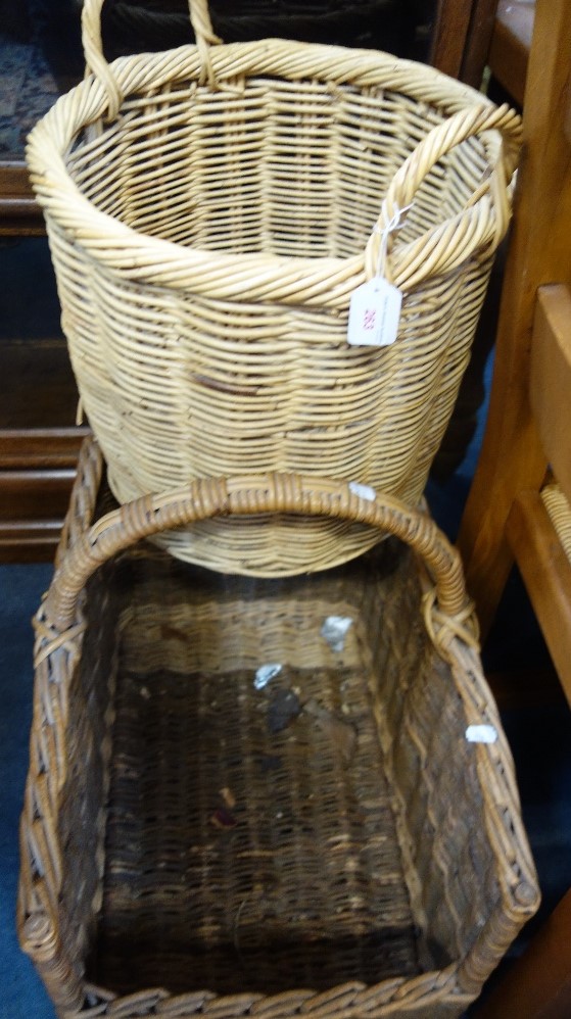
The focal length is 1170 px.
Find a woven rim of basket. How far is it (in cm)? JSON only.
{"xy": [259, 269], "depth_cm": 93.6}
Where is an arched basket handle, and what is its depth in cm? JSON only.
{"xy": [249, 504], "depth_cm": 103.7}
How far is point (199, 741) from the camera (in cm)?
143.4
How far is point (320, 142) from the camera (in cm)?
137.1
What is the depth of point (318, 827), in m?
1.361
